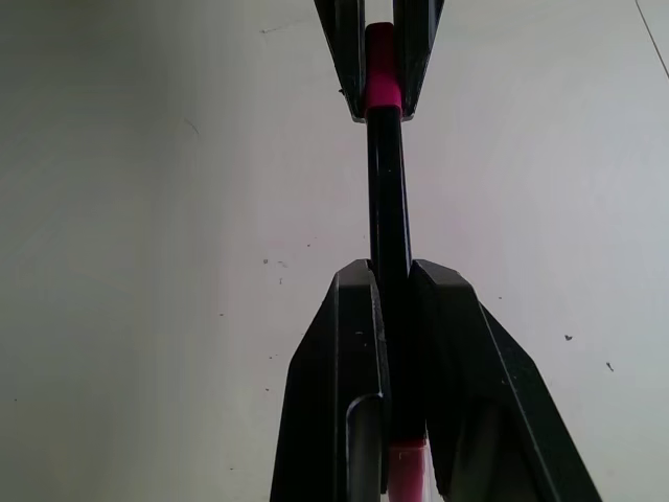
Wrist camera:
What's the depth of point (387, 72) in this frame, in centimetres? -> 10.8 centimetres, roughly.
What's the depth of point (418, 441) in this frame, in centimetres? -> 7.8 centimetres, roughly.
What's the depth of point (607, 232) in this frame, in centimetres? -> 20.1 centimetres, roughly.
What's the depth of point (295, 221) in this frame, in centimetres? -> 17.5 centimetres, roughly.
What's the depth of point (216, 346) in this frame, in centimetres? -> 14.9 centimetres, roughly.
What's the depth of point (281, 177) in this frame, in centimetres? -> 18.2 centimetres, roughly.
